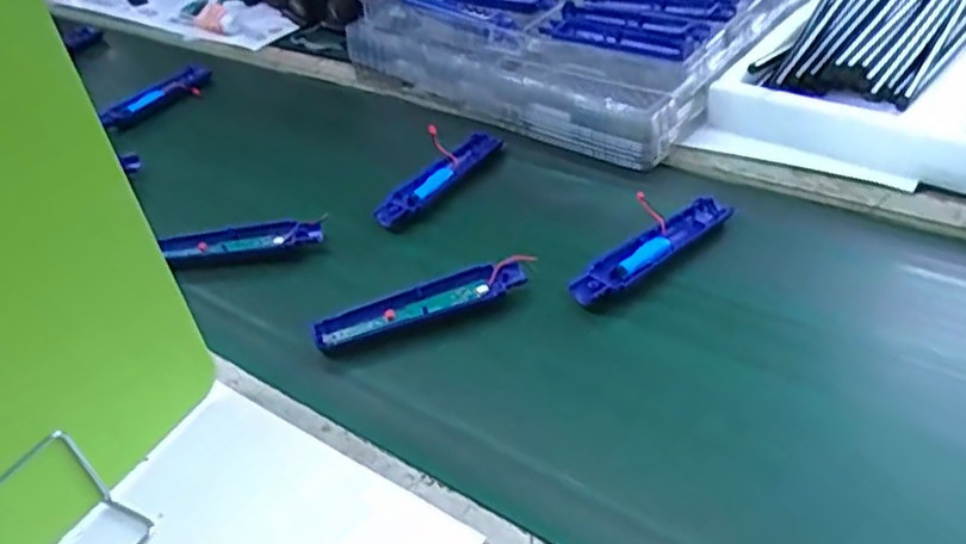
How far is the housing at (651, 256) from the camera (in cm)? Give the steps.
Endpoints: (571, 295), (713, 197)
Physical size ≈ 14.3 cm
Apparent size = √((713 − 571)² + (295 − 197)²) = 173 px
Focal length ≈ 790 px
Distance = focal length × physical size ÷ apparent size = 790 × 14.3 ÷ 173 = 65.3 cm
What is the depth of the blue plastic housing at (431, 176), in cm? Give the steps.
Endpoints: (379, 223), (493, 136)
Physical size ≈ 14.3 cm
Apparent size = √((493 − 379)² + (223 − 136)²) = 143 px
Distance = focal length × physical size ÷ apparent size = 790 × 14.3 ÷ 143 = 79.0 cm
